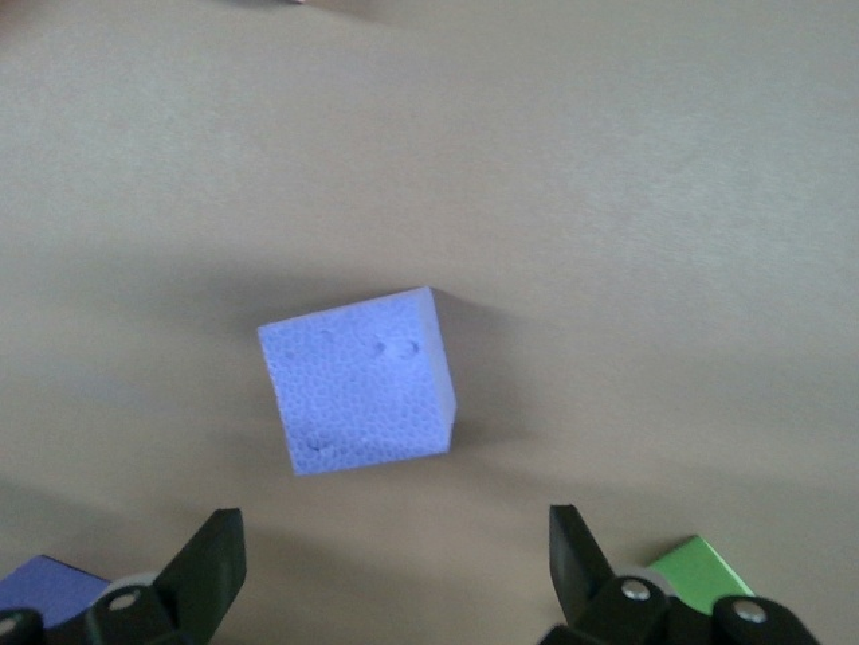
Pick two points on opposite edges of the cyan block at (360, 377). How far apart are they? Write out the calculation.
True size ≈ 5.9 cm
Edge pixels: (344, 307), (380, 463)
Apparent size = √((380 − 344)² + (463 − 307)²) = 160 px
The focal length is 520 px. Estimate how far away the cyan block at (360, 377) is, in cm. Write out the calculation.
Distance from the camera = focal length × true size ÷ apparent size = 520 × 5.9 ÷ 160 = 19.2 cm
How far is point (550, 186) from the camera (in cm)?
22.9
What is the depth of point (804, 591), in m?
0.25
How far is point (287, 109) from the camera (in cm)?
23.4
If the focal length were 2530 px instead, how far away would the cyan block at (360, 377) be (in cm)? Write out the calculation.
Distance from the camera = focal length × true size ÷ apparent size = 2530 × 5.9 ÷ 160 = 93.3 cm
